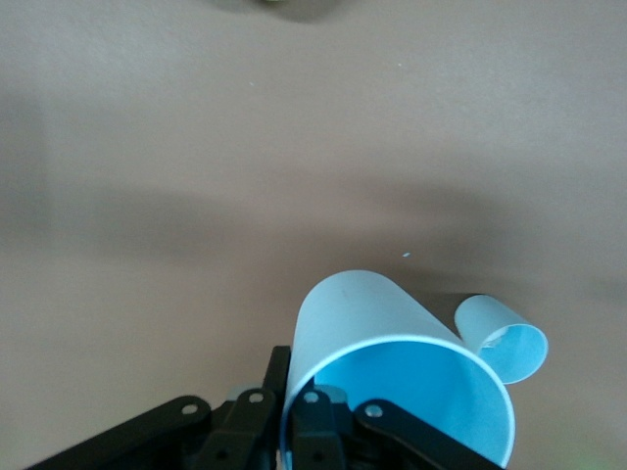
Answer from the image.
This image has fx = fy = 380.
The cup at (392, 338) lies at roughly 114 mm from the camera.
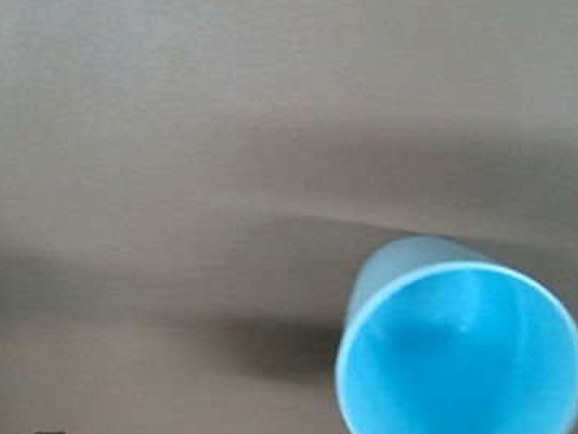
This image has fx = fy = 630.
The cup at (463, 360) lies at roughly 267 mm from the camera.
